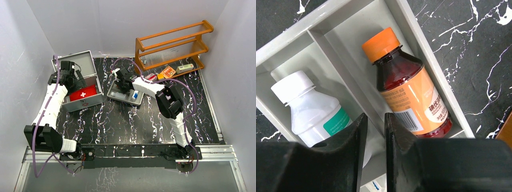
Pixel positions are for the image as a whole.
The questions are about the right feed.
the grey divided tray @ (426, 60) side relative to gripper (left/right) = right
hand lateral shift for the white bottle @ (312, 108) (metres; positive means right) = -0.049
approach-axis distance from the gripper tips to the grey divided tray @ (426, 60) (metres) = 0.026
